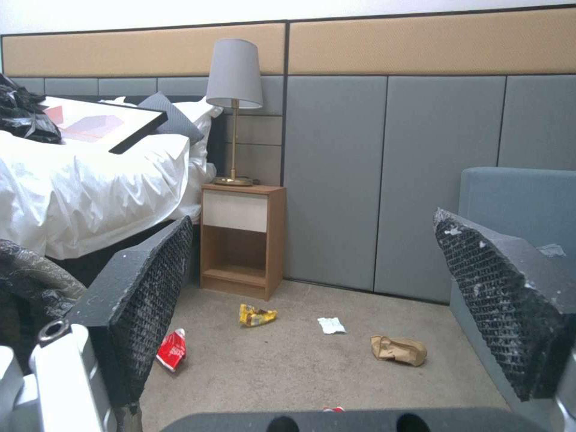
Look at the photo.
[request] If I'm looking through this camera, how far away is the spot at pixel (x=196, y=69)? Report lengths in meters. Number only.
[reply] 1.77
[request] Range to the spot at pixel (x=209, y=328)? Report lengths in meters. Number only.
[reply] 1.16
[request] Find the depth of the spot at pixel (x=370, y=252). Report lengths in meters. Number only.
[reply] 1.57
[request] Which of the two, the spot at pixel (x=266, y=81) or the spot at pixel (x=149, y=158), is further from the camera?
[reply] spot at pixel (x=266, y=81)
